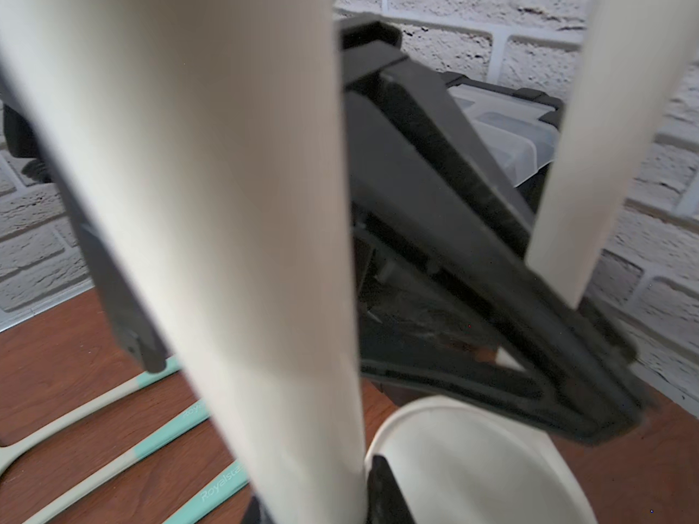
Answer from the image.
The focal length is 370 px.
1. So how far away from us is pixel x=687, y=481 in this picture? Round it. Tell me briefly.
26 cm.
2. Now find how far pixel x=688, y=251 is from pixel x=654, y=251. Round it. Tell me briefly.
Best guess: 2 cm.
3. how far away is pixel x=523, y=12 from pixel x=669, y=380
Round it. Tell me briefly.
31 cm
